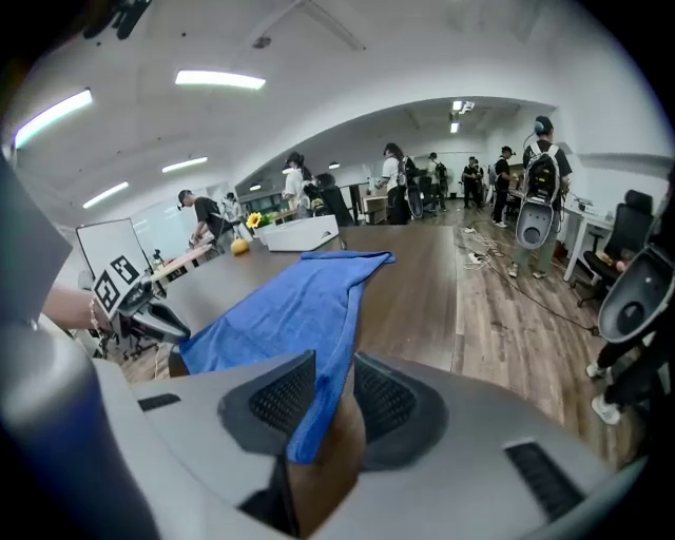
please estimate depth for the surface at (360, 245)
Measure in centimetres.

49.7 centimetres

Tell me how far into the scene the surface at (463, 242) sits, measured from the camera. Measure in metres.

2.005 metres

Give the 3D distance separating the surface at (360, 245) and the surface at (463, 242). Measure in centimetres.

240.2 centimetres

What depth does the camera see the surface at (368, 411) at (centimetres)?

8.4 centimetres

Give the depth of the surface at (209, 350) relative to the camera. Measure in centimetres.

20.8 centimetres

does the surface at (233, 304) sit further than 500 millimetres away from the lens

No

